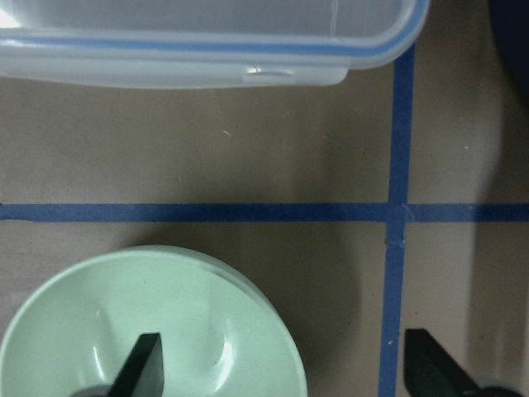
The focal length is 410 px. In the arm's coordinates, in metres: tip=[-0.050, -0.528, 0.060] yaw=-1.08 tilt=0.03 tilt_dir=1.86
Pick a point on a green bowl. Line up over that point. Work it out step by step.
Green bowl: pixel (229, 351)
Going straight down, the gripper lands at: (279, 330)
Gap right in the picture ≈ -0.026 m
Gap up in the picture ≈ -0.035 m
Picture right, in the arm's axes = (cos(yaw), sin(yaw)) = (cos(-1.08), sin(-1.08)) = (0.471, -0.882)
Picture up, in the arm's axes = (-sin(yaw), cos(yaw)) = (0.882, 0.471)
Move = gap right * picture right + gap up * picture up = -0.026 * (0.471, -0.882) + (-0.035) * (0.882, 0.471) = (-0.043, 0.006) m
Target = tip + move = (-0.050, -0.528) + (-0.043, 0.006) = (-0.093, -0.522) m
Distance to move = sqrt((-0.043)^2 + 0.006^2) = 0.043 m
Lined up before moving (within 0.02 m)? 0.043 >= 0.02, so no
